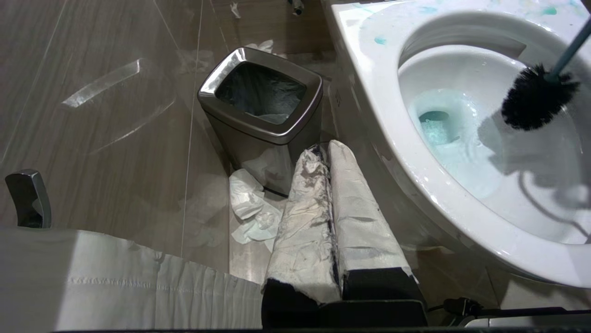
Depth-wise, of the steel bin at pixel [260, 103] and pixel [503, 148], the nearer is pixel [503, 148].
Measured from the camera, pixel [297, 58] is 42.7 inches away.
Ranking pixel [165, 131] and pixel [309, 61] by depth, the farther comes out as pixel [309, 61].
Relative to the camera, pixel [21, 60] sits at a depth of 8.8 inches.
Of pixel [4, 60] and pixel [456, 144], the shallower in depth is pixel [4, 60].
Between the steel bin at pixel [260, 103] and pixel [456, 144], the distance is 17.6 inches.
